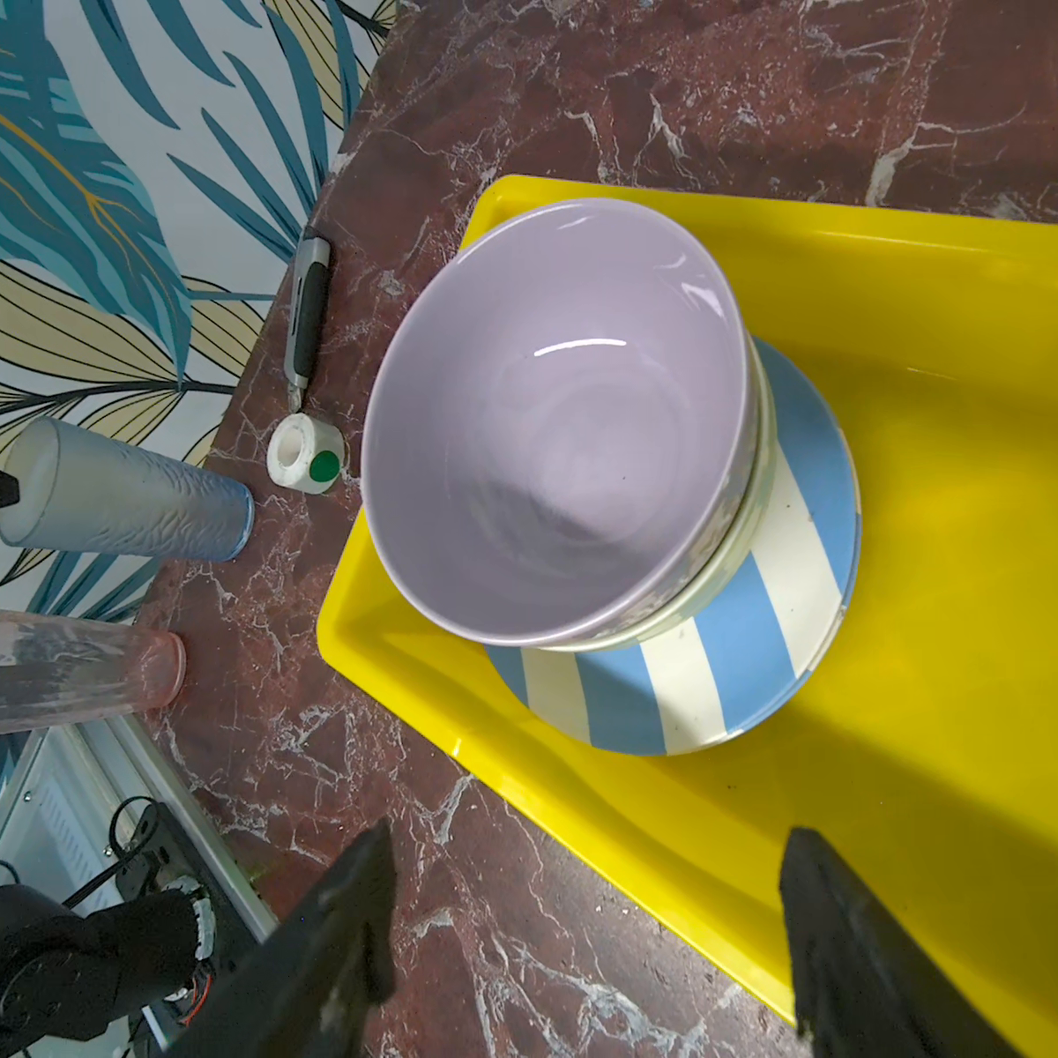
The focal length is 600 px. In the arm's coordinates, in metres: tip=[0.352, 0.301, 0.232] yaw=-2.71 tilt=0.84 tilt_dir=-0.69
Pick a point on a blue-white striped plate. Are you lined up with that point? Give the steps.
Blue-white striped plate: at (666, 697)
Spot straight below the gripper: (775, 746)
Error right in the picture ≈ -0.041 m
Error up in the picture ≈ 0.021 m
Picture right, in the arm's axes = (cos(yaw), sin(yaw)) = (cos(-2.71), sin(-2.71)) = (-0.908, -0.418)
Picture up, in the arm's axes = (-sin(yaw), cos(yaw)) = (0.418, -0.908)
Move = error right · picture right + error up · picture up = -0.041 · (-0.908, -0.418) + 0.021 · (0.418, -0.908) = (0.046, -0.002) m
New position = tip + move = (0.352, 0.301) + (0.046, -0.002) = (0.398, 0.299) m
Length of the move = √(0.046² + (-0.002)²) = 0.046 m
Lined up (within 0.02 m)? 0.046 ≥ 0.02, so no
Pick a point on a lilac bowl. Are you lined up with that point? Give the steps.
Lilac bowl: at (555, 421)
Spot straight below the gripper: (775, 746)
Error right in the picture ≈ -0.072 m
Error up in the picture ≈ 0.135 m
Picture right, in the arm's axes = (cos(yaw), sin(yaw)) = (cos(-2.71), sin(-2.71)) = (-0.908, -0.418)
Picture up, in the arm's axes = (-sin(yaw), cos(yaw)) = (0.418, -0.908)
Move = error right · picture right + error up · picture up = -0.072 · (-0.908, -0.418) + 0.135 · (0.418, -0.908) = (0.122, -0.092) m
New position = tip + move = (0.352, 0.301) + (0.122, -0.092) = (0.474, 0.209) m
Length of the move = √(0.122² + (-0.092)²) = 0.153 m
Lined up (within 0.02 m)? 0.153 ≥ 0.02, so no
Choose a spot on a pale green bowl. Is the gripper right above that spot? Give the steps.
Pale green bowl: at (745, 540)
Spot straight below the gripper: (775, 746)
Error right in the picture ≈ 0.009 m (measured parallel to the ground, though from here the point appears left of the landing spot)
Error up in the picture ≈ 0.072 m
Picture right, in the arm's axes = (cos(yaw), sin(yaw)) = (cos(-2.71), sin(-2.71)) = (-0.908, -0.418)
Picture up, in the arm's axes = (-sin(yaw), cos(yaw)) = (0.418, -0.908)
Move = error right · picture right + error up · picture up = 0.009 · (-0.908, -0.418) + 0.072 · (0.418, -0.908) = (0.022, -0.069) m
New position = tip + move = (0.352, 0.301) + (0.022, -0.069) = (0.374, 0.232) m
Length of the move = √(0.022² + (-0.069)²) = 0.072 m
Lined up (within 0.02 m)? 0.072 ≥ 0.02, so no
